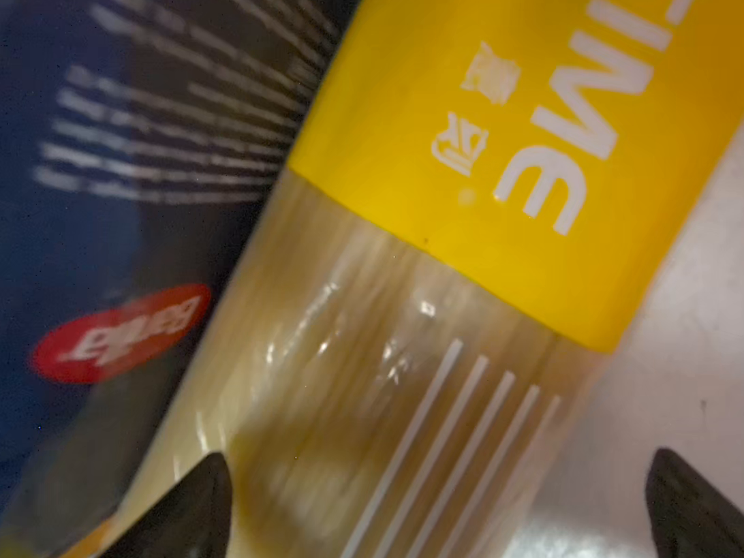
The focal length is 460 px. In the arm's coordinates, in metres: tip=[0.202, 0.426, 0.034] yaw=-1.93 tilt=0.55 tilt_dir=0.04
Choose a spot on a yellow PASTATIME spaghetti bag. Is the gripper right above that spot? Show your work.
Yellow PASTATIME spaghetti bag: at (512, 89)
Going straight down, the gripper lands at: (426, 475)
Gap right in the picture ≈ 0.018 m
Gap up in the picture ≈ 0.071 m
Picture right, in the arm's axes = (cos(yaw), sin(yaw)) = (cos(-1.93), sin(-1.93)) = (-0.352, -0.936)
Picture up, in the arm's axes = (-sin(yaw), cos(yaw)) = (0.936, -0.352)
Move = gap right · picture right + gap up · picture up = 0.018 · (-0.352, -0.936) + 0.071 · (0.936, -0.352) = (0.060, -0.042) m
New position = tip + move = (0.202, 0.426) + (0.060, -0.042) = (0.262, 0.384) m
Length of the move = √(0.060² + (-0.042)²) = 0.073 m
Lined up (within 0.02 m)? 0.073 ≥ 0.02, so no
